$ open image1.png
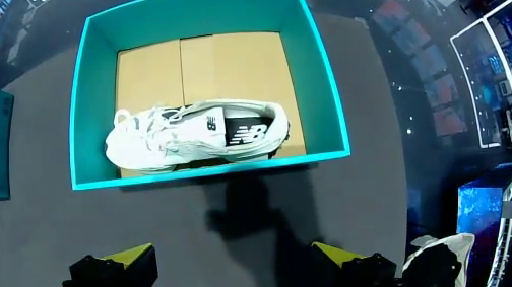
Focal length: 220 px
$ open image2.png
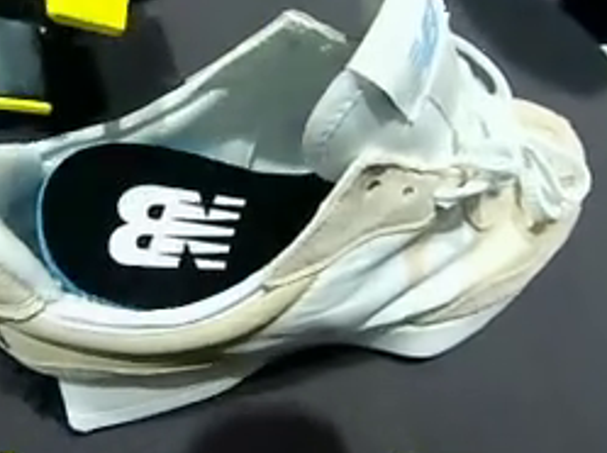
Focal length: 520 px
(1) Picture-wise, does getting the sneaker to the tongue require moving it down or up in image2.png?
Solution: Up.
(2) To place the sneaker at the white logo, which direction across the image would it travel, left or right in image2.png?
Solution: Left.
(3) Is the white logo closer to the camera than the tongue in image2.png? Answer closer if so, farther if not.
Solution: Farther.
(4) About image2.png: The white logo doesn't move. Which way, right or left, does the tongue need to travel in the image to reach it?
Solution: Left.
